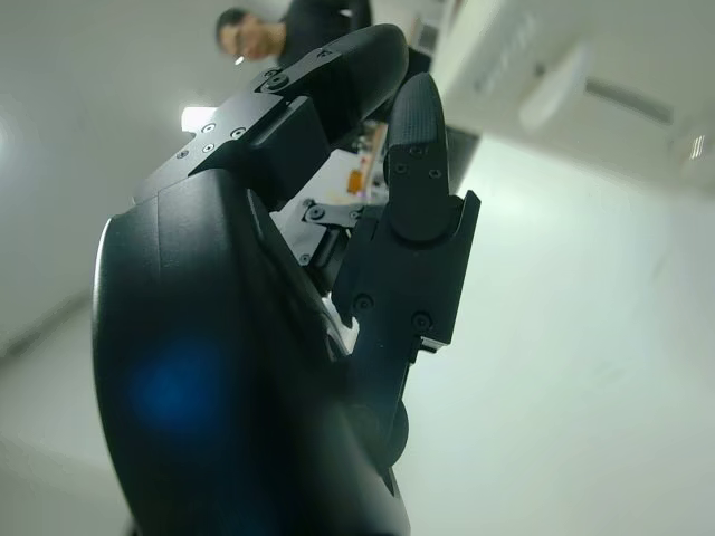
Query: How far does the camera sit from the point at column 686, row 150? Tell me briefly.
Result: Roughly 141 mm.
Query: Does the point at column 498, row 513 fall at a range of less than 700 mm from the camera? Answer yes or no.
Result: Yes.
Query: checking depth order, the point at column 579, row 347 or the point at column 439, row 450 nearer the camera? Answer in a sentence.
Result: It looks like the point at column 579, row 347 is nearer.
